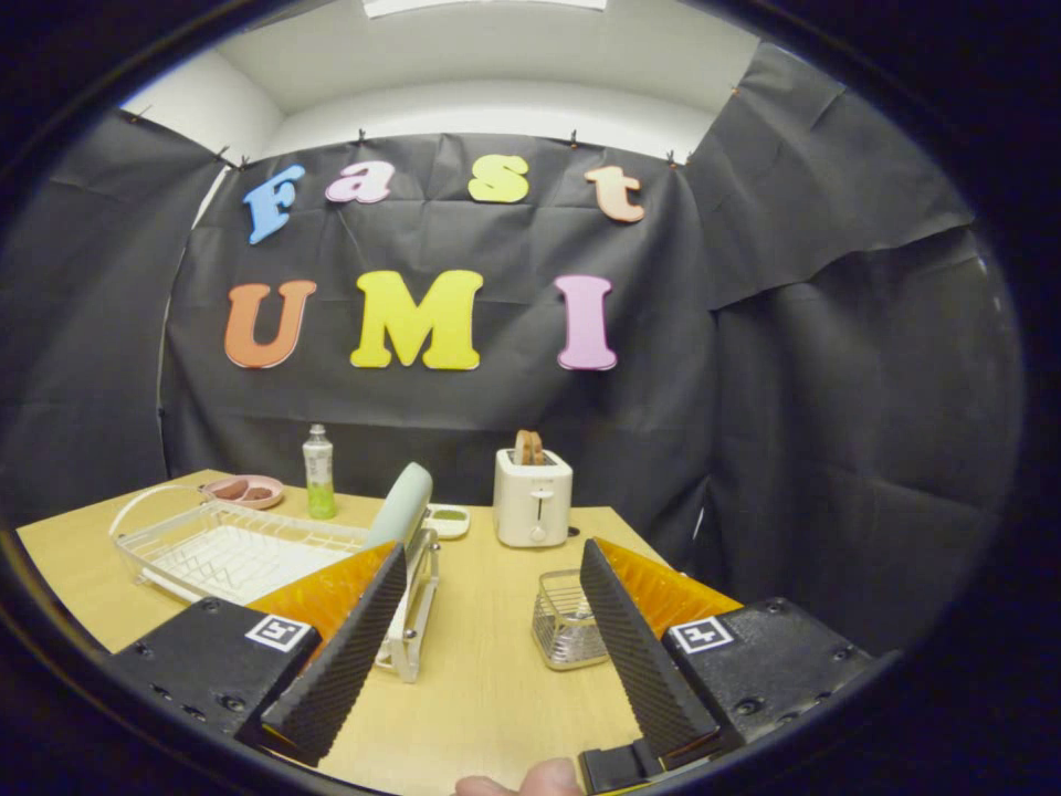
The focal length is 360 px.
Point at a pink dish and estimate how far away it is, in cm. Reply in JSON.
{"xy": [247, 490], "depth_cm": 67.5}
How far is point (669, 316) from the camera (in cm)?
87.1
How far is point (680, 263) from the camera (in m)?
0.87
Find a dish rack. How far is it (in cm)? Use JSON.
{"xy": [227, 550], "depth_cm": 37.2}
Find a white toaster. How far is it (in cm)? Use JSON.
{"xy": [533, 498], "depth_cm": 54.8}
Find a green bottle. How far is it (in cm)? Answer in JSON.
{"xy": [319, 473], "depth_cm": 61.3}
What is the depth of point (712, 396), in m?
0.86
